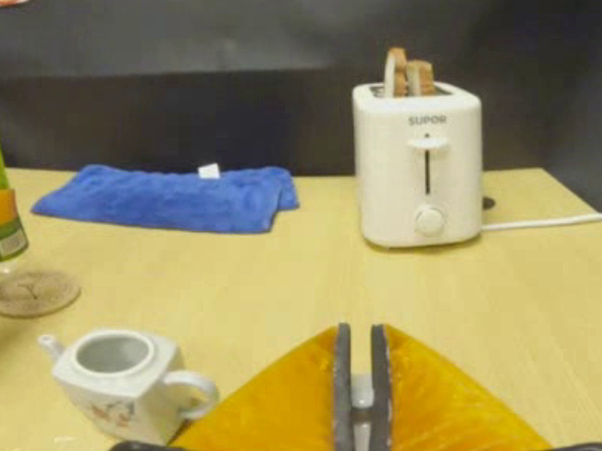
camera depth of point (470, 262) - 46.7 cm.
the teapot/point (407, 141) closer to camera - The teapot.
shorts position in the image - No shorts in view.
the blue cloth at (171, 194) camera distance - 69.0 cm.
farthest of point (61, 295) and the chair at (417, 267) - Not visible.
